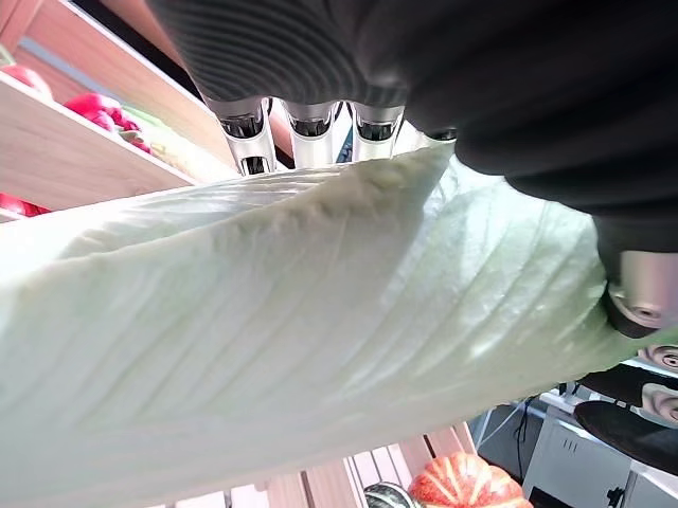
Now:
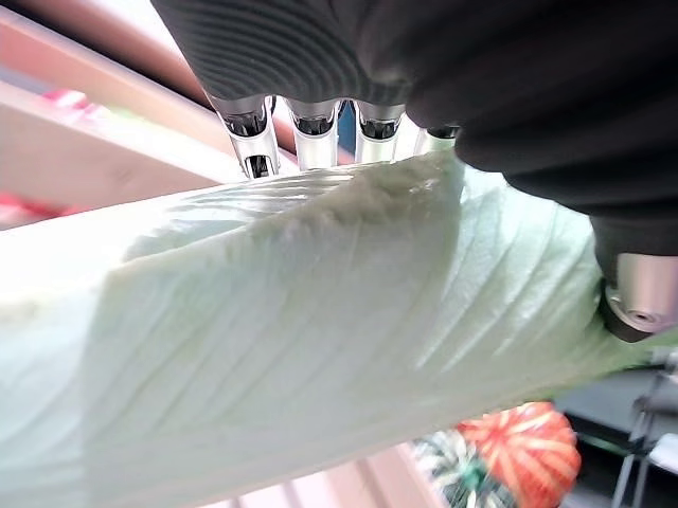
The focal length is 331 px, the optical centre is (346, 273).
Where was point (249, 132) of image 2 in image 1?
on the gripper
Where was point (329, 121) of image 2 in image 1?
on the gripper
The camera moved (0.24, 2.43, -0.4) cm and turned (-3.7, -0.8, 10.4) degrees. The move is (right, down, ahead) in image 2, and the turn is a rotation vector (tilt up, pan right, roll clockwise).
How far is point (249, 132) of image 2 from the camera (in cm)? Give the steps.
In image 1: it moves with the camera, so can't triangulate
Depth ≈ 11.2 cm
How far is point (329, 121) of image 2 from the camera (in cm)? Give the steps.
In image 1: it moves with the camera, so can't triangulate
Depth ≈ 11.8 cm
